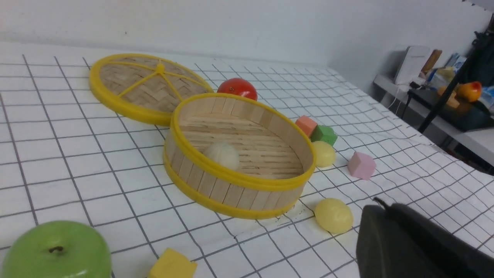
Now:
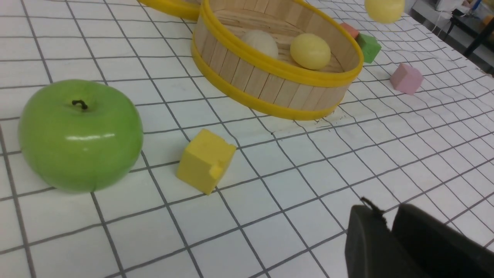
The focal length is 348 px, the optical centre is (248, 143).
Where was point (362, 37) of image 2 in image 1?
[320, 128]
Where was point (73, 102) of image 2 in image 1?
[50, 250]
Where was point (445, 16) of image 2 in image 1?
[403, 89]
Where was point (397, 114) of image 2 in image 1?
[353, 202]
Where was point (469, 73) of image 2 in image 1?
[422, 151]
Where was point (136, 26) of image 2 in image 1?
[113, 139]
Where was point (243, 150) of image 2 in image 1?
[207, 258]
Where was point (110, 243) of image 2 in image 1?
out of view
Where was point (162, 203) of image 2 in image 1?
out of view
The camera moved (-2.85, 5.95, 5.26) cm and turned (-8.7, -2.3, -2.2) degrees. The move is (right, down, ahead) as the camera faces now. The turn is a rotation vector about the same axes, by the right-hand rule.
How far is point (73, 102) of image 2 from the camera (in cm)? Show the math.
Same point in image 1: (50, 250)
Lens distortion: small
Corrected for the turn = (50, 250) rotated by (8.7, 2.3, 2.2) degrees = (71, 186)
Disparity in y = 186 - 102 = 84 px
Pixels from centre = 186 - 143 = 43 px
Depth = (focal length * move down - pixels from centre * move ahead) / disparity = (348 * 5.95 - 43 * 5.26) / 84 = (2070.6 - 226.18) / 84 = 1844.42 / 84 = 22.0 cm
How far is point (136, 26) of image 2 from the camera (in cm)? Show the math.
Same point in image 1: (113, 139)
Lens distortion: small
Corrected for the turn = (113, 139) rotated by (8.7, 2.3, 2.2) degrees = (128, 81)
Disparity in y = 81 - 26 = 55 px
Pixels from centre = 81 - 143 = -62 px
Depth = (focal length * move down - pixels from centre * move ahead) / disparity = (348 * 5.95 - (-62) * 5.26) / 55 = (2070.6 - (-326.12)) / 55 = 2396.72 / 55 = 43.6 cm
